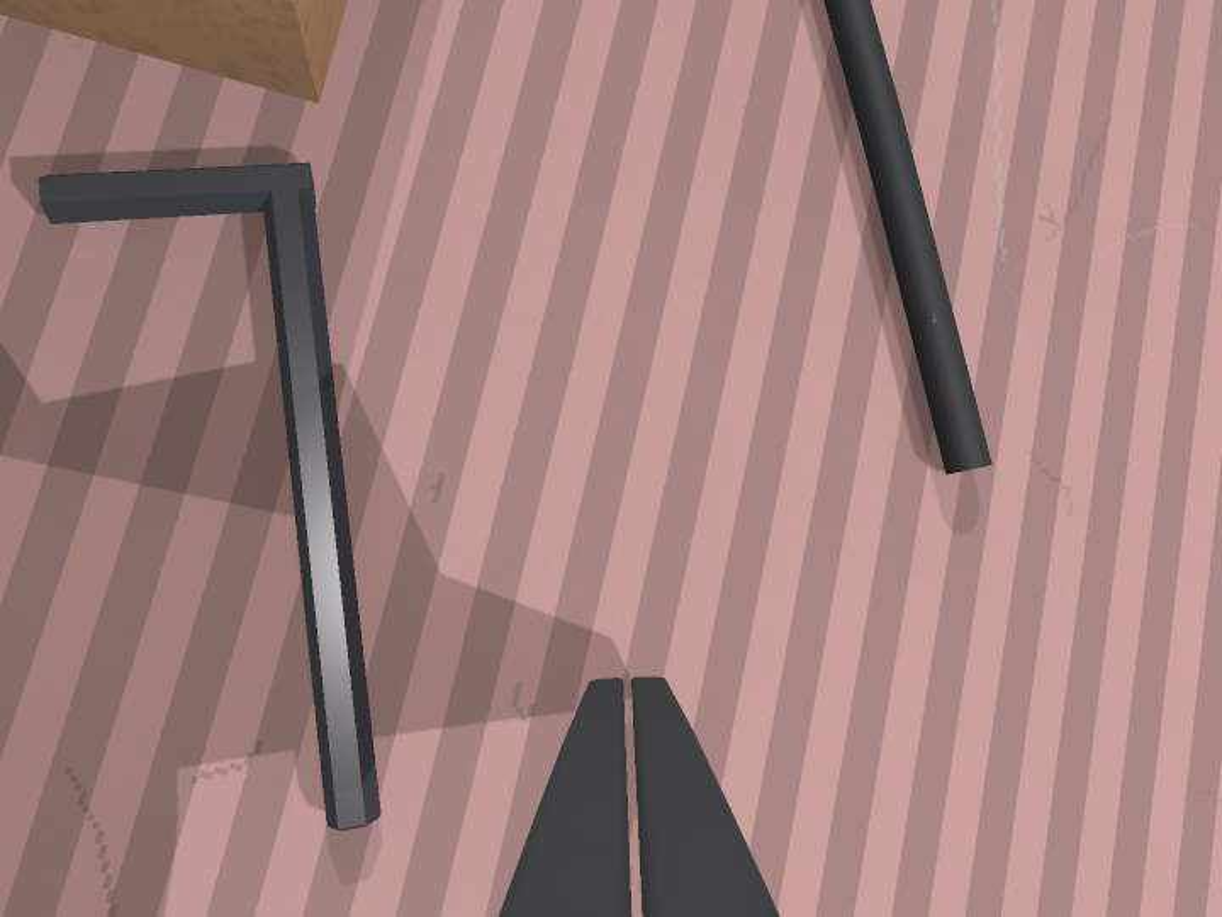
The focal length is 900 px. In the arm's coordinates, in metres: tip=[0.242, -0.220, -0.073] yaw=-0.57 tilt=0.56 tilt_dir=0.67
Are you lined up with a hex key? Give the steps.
Hex key: at (302, 427)
Spot straight below the gripper: (623, 690)
Offset right in the image ~ -0.038 m
Offset up in the image ~ 0.034 m
Image right, in the arm's axes = (cos(yaw), sin(yaw)) = (cos(-0.57), sin(-0.57)) = (0.842, -0.540)
Image up, in the arm's axes = (-sin(yaw), cos(yaw)) = (0.540, 0.842)
Move = offset right * image right + offset up * image up = -0.038 * (0.842, -0.540) + 0.034 * (0.540, 0.842) = (-0.014, 0.049) m
Goal = tip + move = (0.242, -0.220) + (-0.014, 0.049) = (0.228, -0.171) m
Length of the move = sqrt((-0.014)**2 + 0.049**2) = 0.051 m
Lined up (within 0.02 m)? 0.051 >= 0.02, so no
